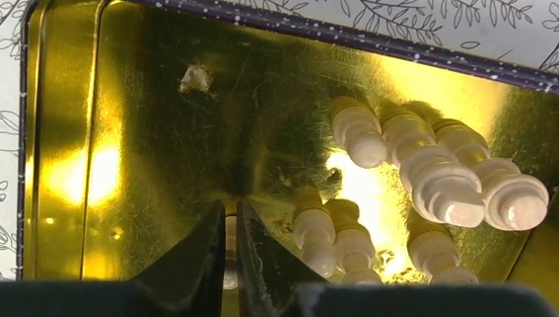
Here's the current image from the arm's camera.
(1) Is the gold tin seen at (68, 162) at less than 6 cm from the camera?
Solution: nope
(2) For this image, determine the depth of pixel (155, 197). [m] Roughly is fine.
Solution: 0.16 m.
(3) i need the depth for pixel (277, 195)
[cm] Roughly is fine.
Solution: Pixel (277, 195) sits about 16 cm away.
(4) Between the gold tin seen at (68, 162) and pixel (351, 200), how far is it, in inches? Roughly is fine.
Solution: Roughly 4 in in a straight line.
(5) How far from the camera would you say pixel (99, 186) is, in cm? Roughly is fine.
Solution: Somewhere near 16 cm.
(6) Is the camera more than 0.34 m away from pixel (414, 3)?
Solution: nope
